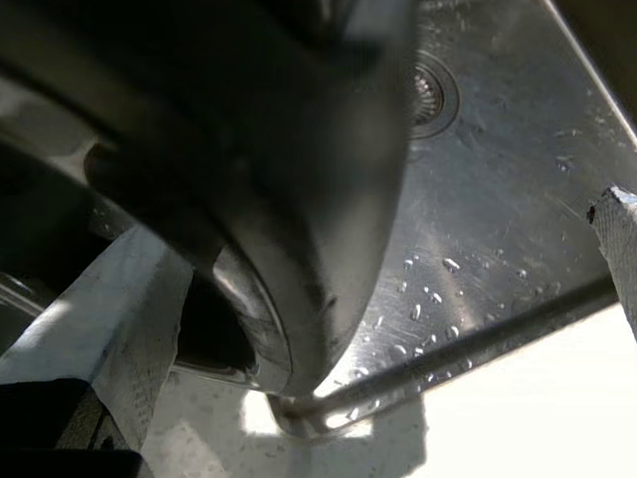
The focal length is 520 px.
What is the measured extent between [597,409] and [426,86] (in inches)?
16.26

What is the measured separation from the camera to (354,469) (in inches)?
8.52

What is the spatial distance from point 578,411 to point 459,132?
0.372 meters

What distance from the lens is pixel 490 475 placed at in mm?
227

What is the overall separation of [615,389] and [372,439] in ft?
0.422

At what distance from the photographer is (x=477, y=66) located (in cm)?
58.1

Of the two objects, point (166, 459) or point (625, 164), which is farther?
point (625, 164)

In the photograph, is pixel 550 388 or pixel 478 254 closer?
pixel 550 388

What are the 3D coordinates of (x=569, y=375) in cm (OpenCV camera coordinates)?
(12.3, 6.7, 24.5)

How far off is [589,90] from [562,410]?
0.469 meters

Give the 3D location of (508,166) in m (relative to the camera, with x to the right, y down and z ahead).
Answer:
(0.205, -0.078, 0.545)

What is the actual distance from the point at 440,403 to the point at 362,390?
23.5 cm

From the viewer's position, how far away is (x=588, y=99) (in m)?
0.576

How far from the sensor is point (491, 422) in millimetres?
232

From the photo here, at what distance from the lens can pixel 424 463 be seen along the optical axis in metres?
0.221

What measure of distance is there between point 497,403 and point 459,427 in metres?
0.022

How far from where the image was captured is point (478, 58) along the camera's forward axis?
583 mm

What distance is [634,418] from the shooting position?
247 mm

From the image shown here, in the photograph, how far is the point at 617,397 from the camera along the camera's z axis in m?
0.248

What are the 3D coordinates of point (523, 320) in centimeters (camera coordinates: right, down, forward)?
(19.7, 7.8, 48.5)

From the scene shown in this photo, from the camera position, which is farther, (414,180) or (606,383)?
(414,180)
